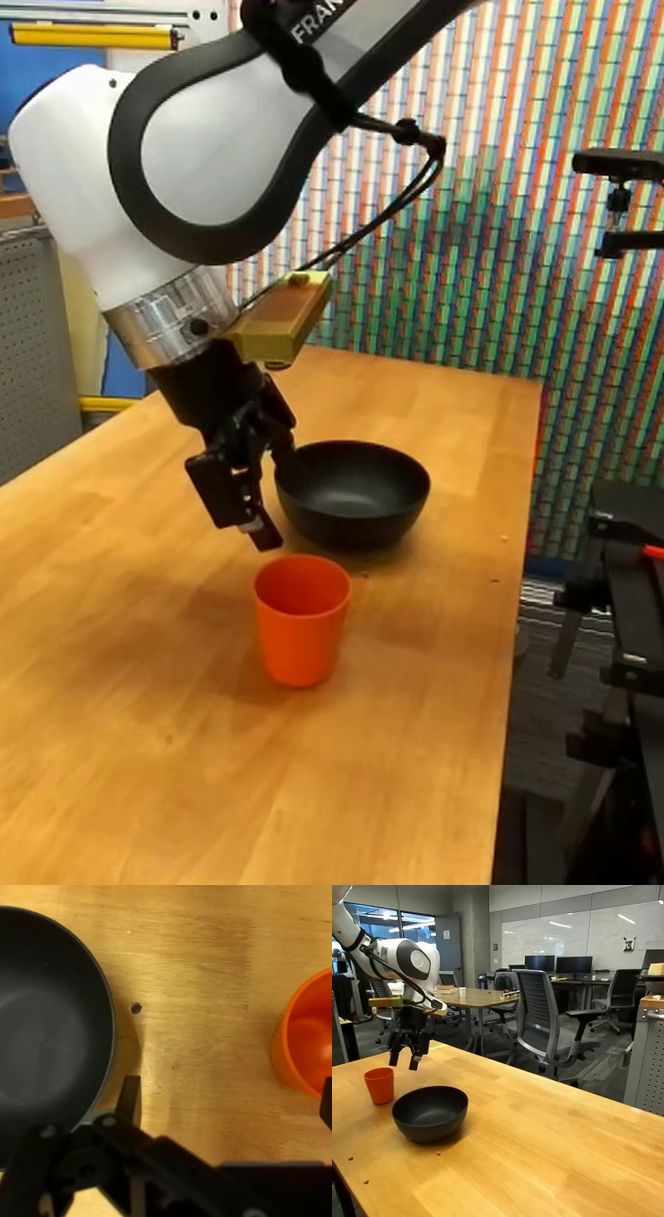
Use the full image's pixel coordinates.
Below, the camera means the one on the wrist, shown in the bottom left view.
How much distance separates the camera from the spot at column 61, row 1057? About 279 mm.
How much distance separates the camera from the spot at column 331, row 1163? About 252 mm.
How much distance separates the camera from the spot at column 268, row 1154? About 258 mm.
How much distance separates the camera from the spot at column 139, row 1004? About 280 mm.
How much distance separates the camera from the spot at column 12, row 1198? About 82 mm.
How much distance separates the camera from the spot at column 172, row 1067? About 272 mm.
